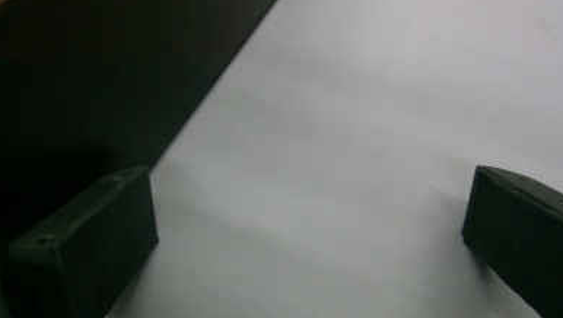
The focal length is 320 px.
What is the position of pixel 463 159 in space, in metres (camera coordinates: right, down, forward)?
(0.059, 0.000, 0.102)

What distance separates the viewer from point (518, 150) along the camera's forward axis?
10.3 cm

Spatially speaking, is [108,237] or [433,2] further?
[433,2]

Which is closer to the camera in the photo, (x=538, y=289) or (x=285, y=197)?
(x=538, y=289)

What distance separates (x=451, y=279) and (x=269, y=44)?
3.97 inches

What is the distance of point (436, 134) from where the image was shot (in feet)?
0.350

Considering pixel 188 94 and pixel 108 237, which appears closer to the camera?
pixel 108 237

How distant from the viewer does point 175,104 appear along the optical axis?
95 millimetres

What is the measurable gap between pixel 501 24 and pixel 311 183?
107 mm

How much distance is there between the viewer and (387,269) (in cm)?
8.9

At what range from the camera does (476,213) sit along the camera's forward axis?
0.286 feet

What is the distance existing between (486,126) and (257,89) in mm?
80

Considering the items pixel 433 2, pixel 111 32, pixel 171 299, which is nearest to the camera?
pixel 111 32

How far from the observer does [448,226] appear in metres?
0.085

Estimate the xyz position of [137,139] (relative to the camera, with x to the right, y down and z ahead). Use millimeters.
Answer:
(-37, -5, 81)

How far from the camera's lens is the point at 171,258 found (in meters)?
0.082

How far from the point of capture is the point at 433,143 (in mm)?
105

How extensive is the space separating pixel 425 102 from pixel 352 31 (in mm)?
42

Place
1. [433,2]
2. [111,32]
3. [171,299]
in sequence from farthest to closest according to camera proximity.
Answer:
[433,2] > [171,299] > [111,32]

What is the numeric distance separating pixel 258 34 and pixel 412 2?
0.226 ft

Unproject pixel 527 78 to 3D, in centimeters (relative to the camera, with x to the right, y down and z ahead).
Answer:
(9.1, -3.0, 11.6)

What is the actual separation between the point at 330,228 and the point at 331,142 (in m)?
0.029

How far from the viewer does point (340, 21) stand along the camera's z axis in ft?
0.429
